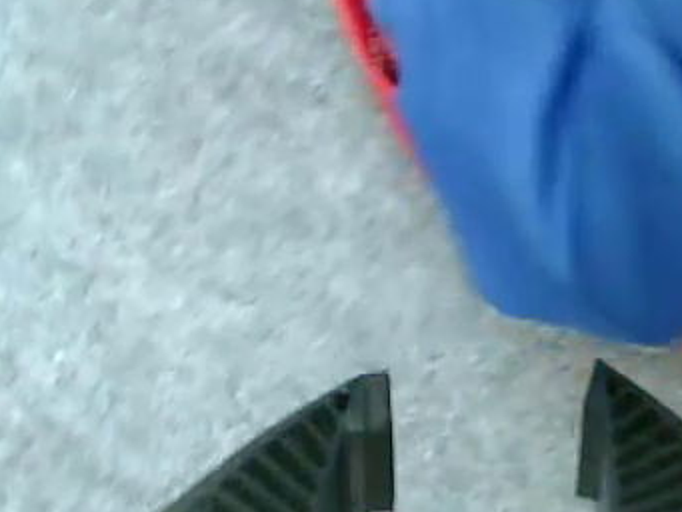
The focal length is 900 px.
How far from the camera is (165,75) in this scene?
0.23m

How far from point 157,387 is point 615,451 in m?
0.15

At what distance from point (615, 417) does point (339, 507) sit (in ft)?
0.12

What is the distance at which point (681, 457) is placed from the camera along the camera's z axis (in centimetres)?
10.7

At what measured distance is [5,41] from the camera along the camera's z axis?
0.23 meters

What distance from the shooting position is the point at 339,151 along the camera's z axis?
0.729 feet

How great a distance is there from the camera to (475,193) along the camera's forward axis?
0.18 metres

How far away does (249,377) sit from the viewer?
0.24 m

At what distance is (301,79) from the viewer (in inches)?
8.72

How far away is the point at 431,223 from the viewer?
220 mm

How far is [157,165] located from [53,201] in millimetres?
29

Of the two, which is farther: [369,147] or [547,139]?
[369,147]

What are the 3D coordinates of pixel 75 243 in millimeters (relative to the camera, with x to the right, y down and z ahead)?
(-67, -3, 239)

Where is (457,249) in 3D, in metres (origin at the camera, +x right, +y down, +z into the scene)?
(0.028, -0.002, 0.220)

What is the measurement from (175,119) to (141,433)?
0.08m

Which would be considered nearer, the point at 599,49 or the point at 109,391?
the point at 599,49
